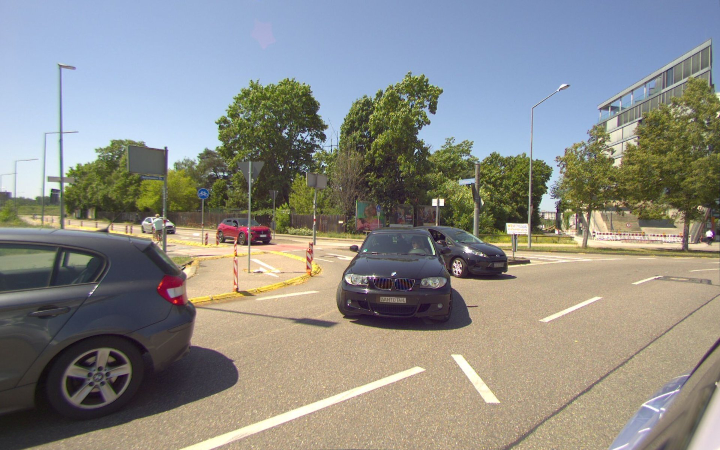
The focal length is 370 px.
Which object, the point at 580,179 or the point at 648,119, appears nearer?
the point at 580,179

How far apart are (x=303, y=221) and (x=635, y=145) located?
2970cm

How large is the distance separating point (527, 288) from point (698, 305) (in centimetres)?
295

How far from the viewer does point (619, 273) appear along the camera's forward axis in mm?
11622

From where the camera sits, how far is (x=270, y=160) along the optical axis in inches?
2082

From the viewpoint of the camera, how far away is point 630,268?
43.9 feet

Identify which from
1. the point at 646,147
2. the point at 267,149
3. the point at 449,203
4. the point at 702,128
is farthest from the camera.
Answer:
the point at 267,149

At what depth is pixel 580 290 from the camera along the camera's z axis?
852 cm

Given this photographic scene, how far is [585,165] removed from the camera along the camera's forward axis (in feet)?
88.5

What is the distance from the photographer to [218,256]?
49.5 feet

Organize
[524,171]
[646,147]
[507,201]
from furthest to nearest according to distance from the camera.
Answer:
[524,171] > [507,201] > [646,147]

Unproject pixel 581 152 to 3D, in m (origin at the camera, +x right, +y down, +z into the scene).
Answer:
(17.19, -4.97, 28.22)

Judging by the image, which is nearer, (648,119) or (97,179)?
(648,119)

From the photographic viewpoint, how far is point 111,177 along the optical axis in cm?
6385

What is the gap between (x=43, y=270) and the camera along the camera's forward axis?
12.3 feet

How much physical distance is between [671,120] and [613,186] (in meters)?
8.75

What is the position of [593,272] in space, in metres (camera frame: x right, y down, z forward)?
(7.58, 1.58, 11.86)

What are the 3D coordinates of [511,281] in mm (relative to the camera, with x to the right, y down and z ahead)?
(4107, 1536, 9787)

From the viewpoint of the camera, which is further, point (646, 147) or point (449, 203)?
point (449, 203)

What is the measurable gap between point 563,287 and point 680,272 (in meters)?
6.52

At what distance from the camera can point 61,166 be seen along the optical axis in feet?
57.0

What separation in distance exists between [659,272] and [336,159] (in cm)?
2731

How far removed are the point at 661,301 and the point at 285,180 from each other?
45.5m
